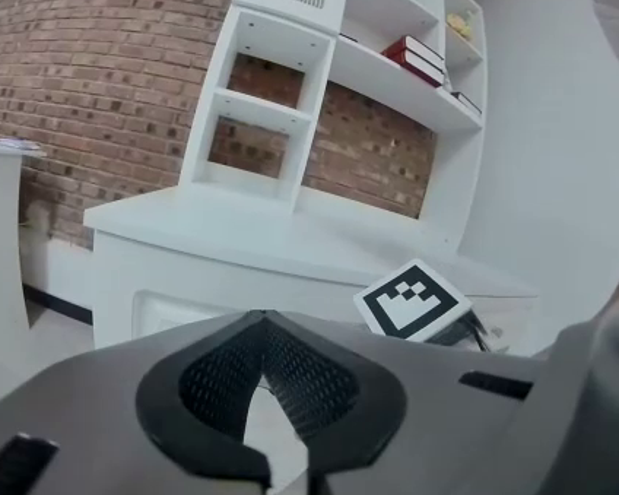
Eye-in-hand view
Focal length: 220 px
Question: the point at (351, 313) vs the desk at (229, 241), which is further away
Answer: point at (351, 313)

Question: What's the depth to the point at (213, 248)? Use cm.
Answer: 18.0

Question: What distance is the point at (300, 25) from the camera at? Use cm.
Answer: 40.1

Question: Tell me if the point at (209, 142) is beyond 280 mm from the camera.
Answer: yes

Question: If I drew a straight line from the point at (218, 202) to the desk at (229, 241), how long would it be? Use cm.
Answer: 21.2

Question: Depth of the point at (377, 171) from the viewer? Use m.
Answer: 0.964

